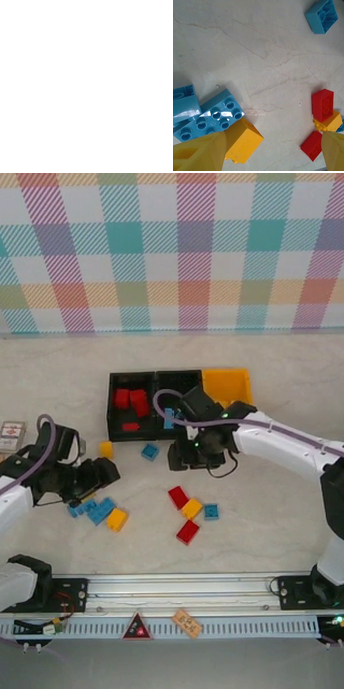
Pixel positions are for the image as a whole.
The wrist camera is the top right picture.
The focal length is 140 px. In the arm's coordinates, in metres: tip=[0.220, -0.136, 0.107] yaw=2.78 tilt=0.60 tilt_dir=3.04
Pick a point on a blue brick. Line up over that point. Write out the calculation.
Blue brick: at (214, 119)
Going straight down, the gripper lands at: (236, 102)
Gap right in the picture ≈ -0.024 m
Gap up in the picture ≈ -0.013 m
Picture right, in the arm's axes = (cos(yaw), sin(yaw)) = (cos(2.78), sin(2.78)) = (-0.935, 0.354)
Picture up, in the arm's axes = (-sin(yaw), cos(yaw)) = (-0.354, -0.935)
Move = gap right × picture right + gap up × picture up = -0.024 × (-0.935, 0.354) + (-0.013) × (-0.354, -0.935) = (0.027, 0.004) m
New position = tip + move = (0.220, -0.136) + (0.027, 0.004) = (0.247, -0.132) m
Distance to move = √(0.027² + 0.004²) = 0.027 m
Lined up to begin with (within 0.02 m)? 0.027 ≥ 0.02, so no
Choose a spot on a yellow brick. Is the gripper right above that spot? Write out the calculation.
Yellow brick: at (243, 140)
Going straight down, the gripper lands at: (236, 102)
Gap right in the picture ≈ 0.001 m
Gap up in the picture ≈ -0.042 m
Picture right, in the arm's axes = (cos(yaw), sin(yaw)) = (cos(2.78), sin(2.78)) = (-0.935, 0.354)
Picture up, in the arm's axes = (-sin(yaw), cos(yaw)) = (-0.354, -0.935)
Move = gap right × picture right + gap up × picture up = 0.001 × (-0.935, 0.354) + (-0.042) × (-0.354, -0.935) = (0.014, 0.040) m
New position = tip + move = (0.220, -0.136) + (0.014, 0.040) = (0.234, -0.096) m
Distance to move = √(0.014² + 0.040²) = 0.042 m
Lined up (within 0.02 m)? 0.042 ≥ 0.02, so no
